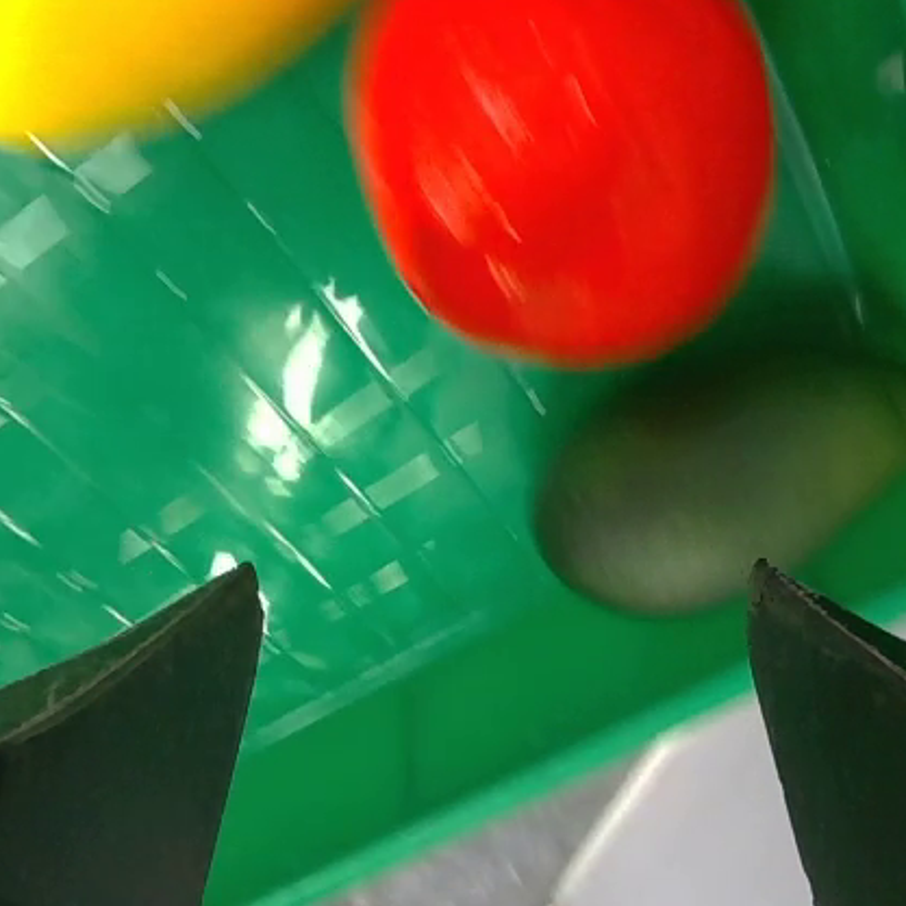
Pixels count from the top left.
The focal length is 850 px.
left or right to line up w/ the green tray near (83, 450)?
left
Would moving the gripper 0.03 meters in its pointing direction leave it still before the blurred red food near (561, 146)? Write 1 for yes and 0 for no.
1
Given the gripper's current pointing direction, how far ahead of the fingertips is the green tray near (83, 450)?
approximately 6.7 centimeters
